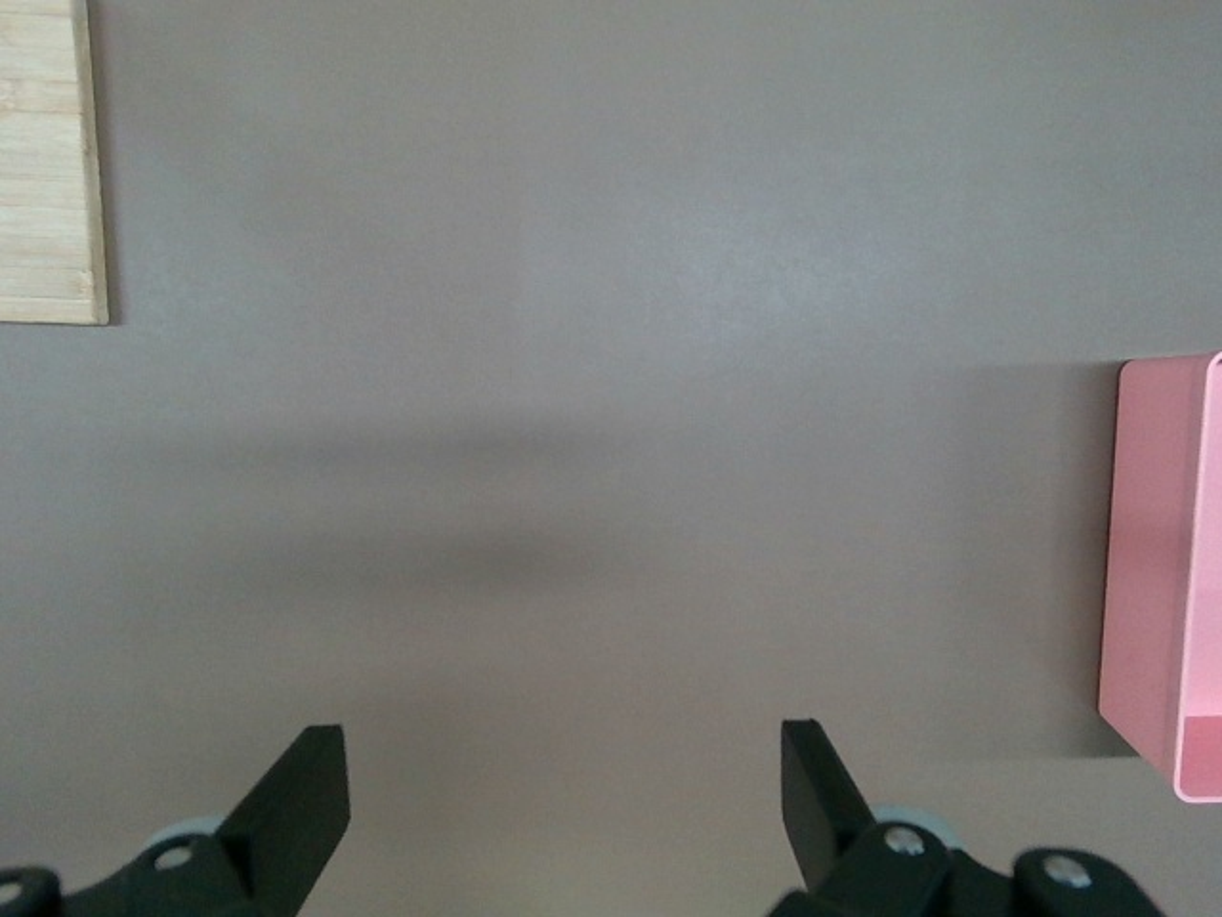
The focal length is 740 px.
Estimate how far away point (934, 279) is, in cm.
56.7
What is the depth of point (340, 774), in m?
0.152
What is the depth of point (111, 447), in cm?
59.9
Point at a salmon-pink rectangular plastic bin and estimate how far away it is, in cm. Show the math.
Location: (1159, 679)
Edges: (1160, 358), (1160, 770)
Size in the image = 770 - 358 = 412 px
Actual size ≈ 30.5 cm
Distance = focal length · actual size / size in the image = 740 · 30.5 / 412 = 54.8 cm
